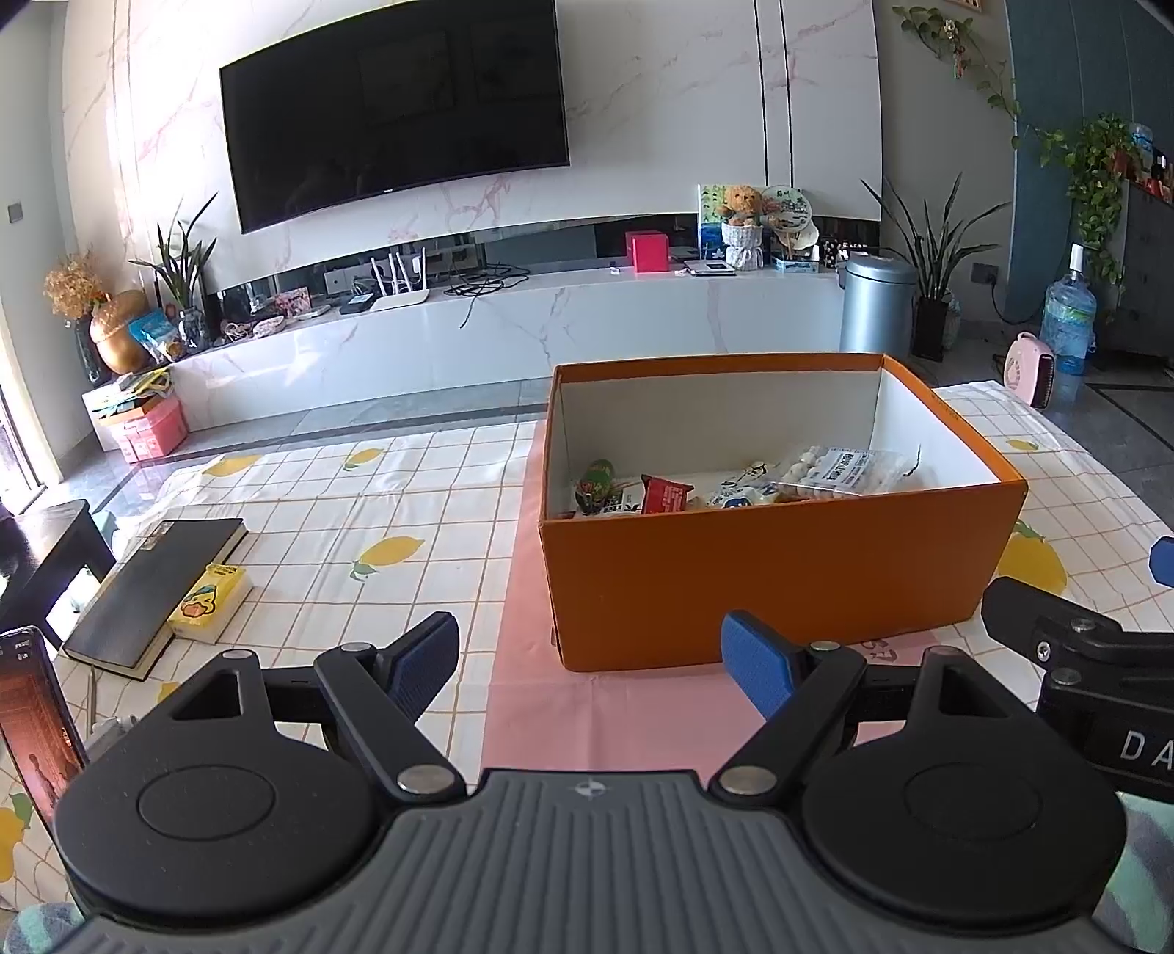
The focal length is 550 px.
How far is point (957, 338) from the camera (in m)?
1.950
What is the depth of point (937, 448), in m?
0.352
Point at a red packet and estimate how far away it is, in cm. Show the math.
Pixel: (665, 494)
Opposite edges: (643, 494), (688, 496)
Span in pixels = sqrt((688 - 643)^2 + (496 - 494)^2) = 45 px
Actual span: about 2.9 cm
Distance = focal length * actual span / span in pixels = 550 * 2.9 / 45 = 35.4 cm
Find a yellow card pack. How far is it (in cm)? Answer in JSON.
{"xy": [210, 602], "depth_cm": 35.2}
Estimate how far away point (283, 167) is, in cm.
139.1
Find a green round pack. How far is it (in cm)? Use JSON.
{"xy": [596, 478], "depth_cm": 41.4}
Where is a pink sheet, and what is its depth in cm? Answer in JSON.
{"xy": [588, 705], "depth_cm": 29.9}
